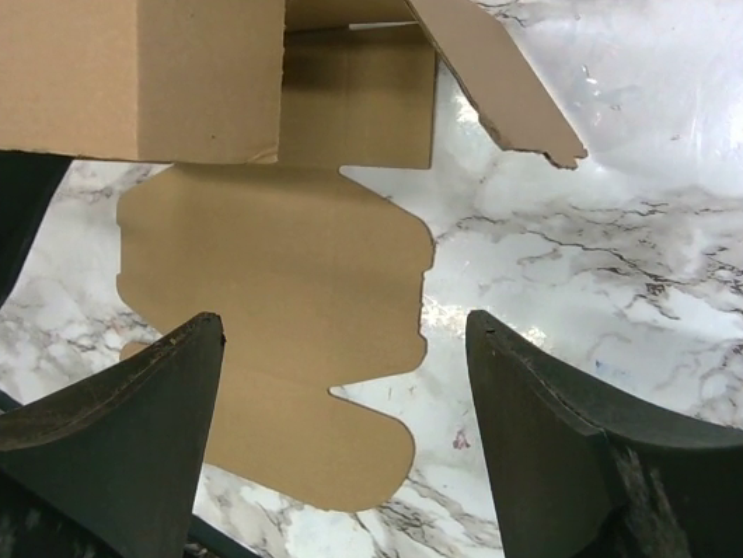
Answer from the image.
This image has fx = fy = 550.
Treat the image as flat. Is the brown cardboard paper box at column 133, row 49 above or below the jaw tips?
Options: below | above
above

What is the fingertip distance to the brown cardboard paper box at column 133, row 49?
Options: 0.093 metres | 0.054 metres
0.093 metres

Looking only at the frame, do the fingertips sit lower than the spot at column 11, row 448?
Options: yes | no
no

